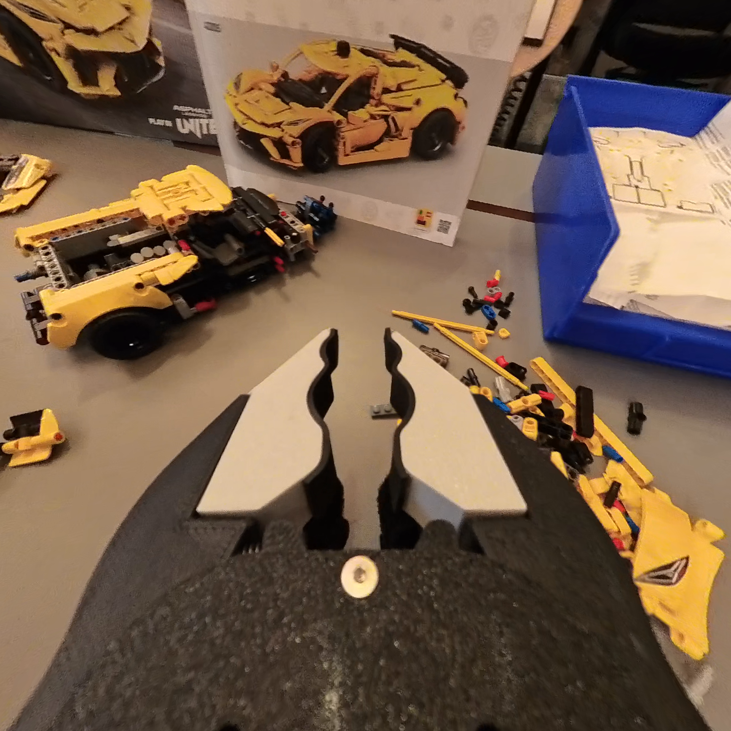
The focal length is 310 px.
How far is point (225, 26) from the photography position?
0.828 feet

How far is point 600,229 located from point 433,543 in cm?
21.9

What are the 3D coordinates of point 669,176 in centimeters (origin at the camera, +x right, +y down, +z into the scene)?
(28.2, -17.5, 28.4)

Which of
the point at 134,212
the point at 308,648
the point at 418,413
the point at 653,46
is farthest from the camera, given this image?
the point at 653,46

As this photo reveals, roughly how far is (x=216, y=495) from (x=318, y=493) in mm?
22

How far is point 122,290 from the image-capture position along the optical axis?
0.664ft

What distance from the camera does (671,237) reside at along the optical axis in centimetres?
25.0

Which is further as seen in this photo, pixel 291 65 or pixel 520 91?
pixel 520 91

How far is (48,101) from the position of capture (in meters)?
0.396

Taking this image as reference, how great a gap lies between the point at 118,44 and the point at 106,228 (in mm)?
273

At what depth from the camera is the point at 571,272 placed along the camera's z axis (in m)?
0.223

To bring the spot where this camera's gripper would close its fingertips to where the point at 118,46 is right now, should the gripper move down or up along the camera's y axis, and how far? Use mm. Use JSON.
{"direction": "up", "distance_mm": 337}

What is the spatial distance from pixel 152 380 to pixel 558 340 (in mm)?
317

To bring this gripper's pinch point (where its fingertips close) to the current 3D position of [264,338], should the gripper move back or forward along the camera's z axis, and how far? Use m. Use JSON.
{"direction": "forward", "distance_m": 0.096}

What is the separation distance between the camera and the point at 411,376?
10.2cm

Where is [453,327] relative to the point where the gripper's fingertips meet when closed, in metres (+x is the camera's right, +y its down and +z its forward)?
(0.076, -0.017, 0.110)

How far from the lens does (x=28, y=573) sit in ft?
0.526

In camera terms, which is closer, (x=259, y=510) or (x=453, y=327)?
(x=259, y=510)

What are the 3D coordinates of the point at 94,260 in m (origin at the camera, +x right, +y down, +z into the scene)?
(-0.222, -0.086, 0.251)

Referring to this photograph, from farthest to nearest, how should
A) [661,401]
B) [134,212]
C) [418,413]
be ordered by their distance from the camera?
[134,212] → [661,401] → [418,413]

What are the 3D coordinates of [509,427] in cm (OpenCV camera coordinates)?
(3.9, 1.7, 8.3)

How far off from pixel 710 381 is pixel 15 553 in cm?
47.6

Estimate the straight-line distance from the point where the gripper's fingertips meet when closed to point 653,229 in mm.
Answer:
273

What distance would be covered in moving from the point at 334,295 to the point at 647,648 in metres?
0.264

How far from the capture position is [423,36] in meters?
0.231

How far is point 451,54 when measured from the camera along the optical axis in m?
0.234

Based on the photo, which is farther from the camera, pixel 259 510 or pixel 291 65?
pixel 291 65
